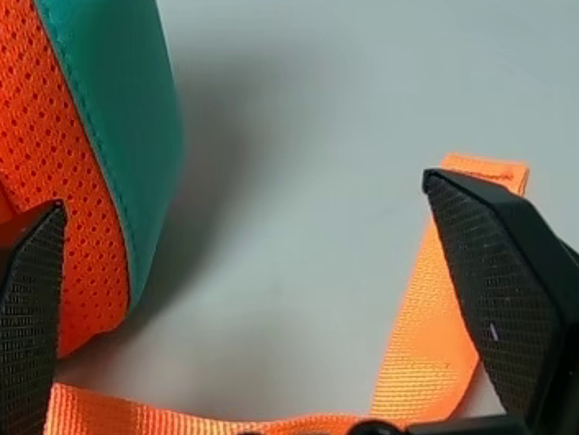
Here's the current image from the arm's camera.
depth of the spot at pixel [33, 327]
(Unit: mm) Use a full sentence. Relative to the camera, the spot at pixel [33, 327] sits at a depth of 104 mm.
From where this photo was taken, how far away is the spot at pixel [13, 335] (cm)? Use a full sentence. The spot at pixel [13, 335] sits 9.4 cm from the camera.
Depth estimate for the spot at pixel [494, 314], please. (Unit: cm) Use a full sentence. The spot at pixel [494, 314] sits 11.1 cm from the camera.
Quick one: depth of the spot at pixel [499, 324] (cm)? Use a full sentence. The distance from the camera to the spot at pixel [499, 324] is 10.9 cm.
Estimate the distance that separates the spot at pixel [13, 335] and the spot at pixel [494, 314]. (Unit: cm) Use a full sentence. In the real scene, the spot at pixel [13, 335] and the spot at pixel [494, 314] are separated by 7.7 cm, point to point.
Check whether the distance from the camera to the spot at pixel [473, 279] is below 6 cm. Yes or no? No.
